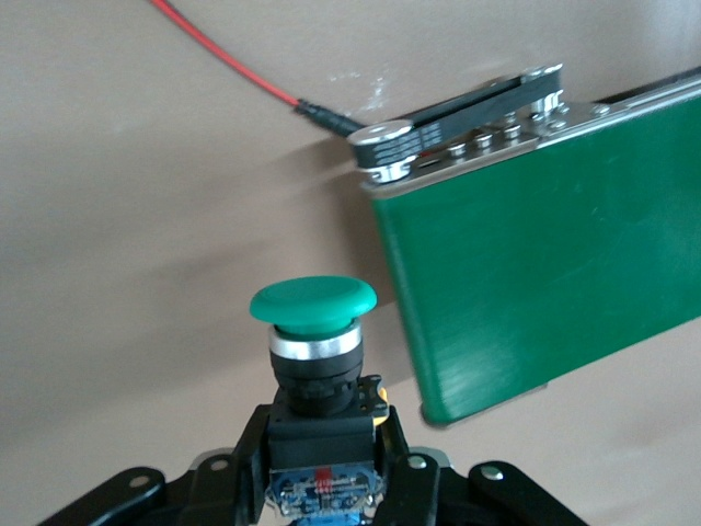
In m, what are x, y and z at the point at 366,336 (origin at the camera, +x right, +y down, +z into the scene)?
(0.009, 0.049, 0.302)

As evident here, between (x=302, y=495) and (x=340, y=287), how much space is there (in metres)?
0.07

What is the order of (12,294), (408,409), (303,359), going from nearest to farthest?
(303,359), (12,294), (408,409)

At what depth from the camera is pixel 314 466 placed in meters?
0.13

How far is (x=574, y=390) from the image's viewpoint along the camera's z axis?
394 mm

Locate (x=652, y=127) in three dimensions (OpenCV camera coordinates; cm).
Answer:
(14.8, -6.9, 20.8)

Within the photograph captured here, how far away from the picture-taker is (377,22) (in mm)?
219

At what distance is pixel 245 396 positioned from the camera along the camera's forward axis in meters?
0.29

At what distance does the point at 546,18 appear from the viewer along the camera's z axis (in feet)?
0.79

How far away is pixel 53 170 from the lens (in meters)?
0.21

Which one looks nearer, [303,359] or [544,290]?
[303,359]

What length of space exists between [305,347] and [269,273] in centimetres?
14.5

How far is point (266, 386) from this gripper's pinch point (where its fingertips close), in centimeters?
14.2

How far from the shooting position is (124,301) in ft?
0.80

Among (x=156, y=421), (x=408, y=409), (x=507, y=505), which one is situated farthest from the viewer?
(x=408, y=409)

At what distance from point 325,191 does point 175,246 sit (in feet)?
0.30

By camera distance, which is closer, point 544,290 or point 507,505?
point 507,505

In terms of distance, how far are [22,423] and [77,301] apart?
91mm

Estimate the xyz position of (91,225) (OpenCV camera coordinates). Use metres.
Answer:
(-0.138, -0.022, 0.221)

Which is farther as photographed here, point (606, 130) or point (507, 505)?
point (606, 130)

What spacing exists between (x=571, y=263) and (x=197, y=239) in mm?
207

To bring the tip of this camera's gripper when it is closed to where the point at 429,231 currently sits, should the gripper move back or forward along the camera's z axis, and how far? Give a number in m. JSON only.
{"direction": "forward", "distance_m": 0.036}

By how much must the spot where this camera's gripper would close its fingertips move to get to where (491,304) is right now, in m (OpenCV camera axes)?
(0.084, -0.043, 0.063)

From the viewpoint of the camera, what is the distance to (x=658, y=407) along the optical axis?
1.464 ft

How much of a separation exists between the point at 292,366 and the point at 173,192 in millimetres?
146

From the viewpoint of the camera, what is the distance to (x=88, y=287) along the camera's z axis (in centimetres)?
23.4

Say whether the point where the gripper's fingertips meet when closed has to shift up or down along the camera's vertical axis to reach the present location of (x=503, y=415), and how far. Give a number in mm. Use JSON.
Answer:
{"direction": "down", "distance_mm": 71}
